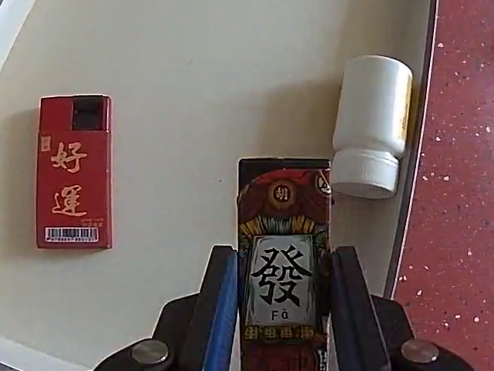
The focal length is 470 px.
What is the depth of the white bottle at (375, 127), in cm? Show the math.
Physical size: about 3.4 cm
Endpoints: (336, 121), (407, 132)
Apparent size = sqrt((407 - 336)^2 + (132 - 121)^2) = 72 px
Distance from the camera = focal length * physical size / apparent size = 470 * 3.4 / 72 = 22.2 cm
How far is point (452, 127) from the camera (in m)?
0.270
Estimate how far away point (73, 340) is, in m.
0.189
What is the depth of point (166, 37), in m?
0.234
